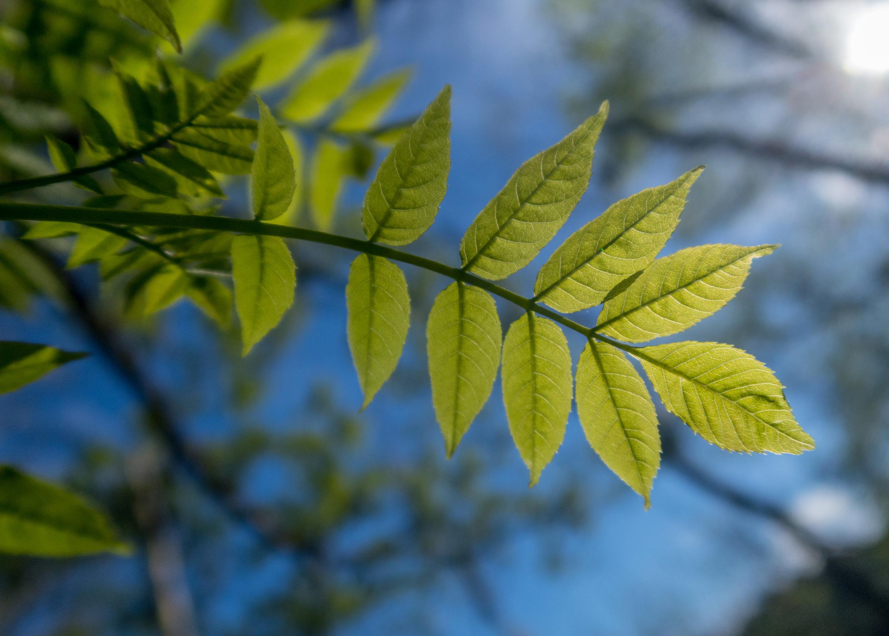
From the viewpoint of this photo, the surface at column 622, row 215 is 18.7 cm away.
The depth of the green leaflet at pixel column 678, row 291 is 19.3 cm.
The estimated distance from the green leaflet at pixel column 678, row 291 to the surface at column 622, row 215 is 3.0 cm.
The distance from the camera to the surface at column 615, row 275 is 19.2 cm.
The z-distance from the camera to the surface at column 532, row 350 is 19.8 cm.
The depth at the surface at column 528, row 443 is 19.5 cm.
The 3D distance between the surface at column 615, row 275 and the surface at column 528, row 443 comes to 6.0 cm.
